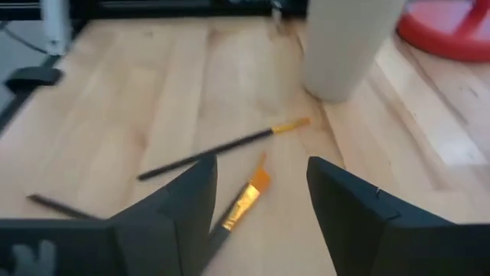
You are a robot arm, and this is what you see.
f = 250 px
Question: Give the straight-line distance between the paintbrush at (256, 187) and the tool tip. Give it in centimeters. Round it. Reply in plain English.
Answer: The gap from the gripper tips to the paintbrush at (256, 187) is around 10 cm.

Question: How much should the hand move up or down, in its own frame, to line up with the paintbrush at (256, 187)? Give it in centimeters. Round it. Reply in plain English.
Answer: The gripper's vertical error to the paintbrush at (256, 187), expressed in its own frame, is 5 cm down.

